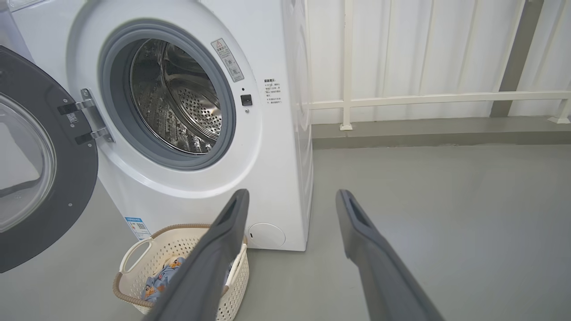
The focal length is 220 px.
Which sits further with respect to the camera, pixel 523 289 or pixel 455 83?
pixel 455 83

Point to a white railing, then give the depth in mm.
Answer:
(437, 97), 1131 mm

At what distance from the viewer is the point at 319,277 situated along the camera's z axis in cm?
57.6

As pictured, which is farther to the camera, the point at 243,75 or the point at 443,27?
the point at 443,27

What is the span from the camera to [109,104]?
511 mm

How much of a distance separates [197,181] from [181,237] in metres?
0.181

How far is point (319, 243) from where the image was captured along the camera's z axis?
67.1 centimetres

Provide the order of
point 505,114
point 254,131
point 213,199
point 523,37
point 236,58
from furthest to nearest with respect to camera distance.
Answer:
point 505,114
point 523,37
point 213,199
point 254,131
point 236,58

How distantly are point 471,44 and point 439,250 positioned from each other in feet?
3.281

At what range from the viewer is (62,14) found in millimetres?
415

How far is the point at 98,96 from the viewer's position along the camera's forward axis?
509 mm

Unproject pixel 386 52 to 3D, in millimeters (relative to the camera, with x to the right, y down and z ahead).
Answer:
(514, -535, 1109)

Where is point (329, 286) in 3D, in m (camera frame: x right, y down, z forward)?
(0.112, 0.320, 0.549)

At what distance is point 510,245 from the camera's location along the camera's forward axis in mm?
576

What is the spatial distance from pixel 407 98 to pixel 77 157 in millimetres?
1342

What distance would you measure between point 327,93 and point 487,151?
0.821 metres

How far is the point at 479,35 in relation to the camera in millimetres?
1000

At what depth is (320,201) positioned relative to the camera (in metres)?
0.848
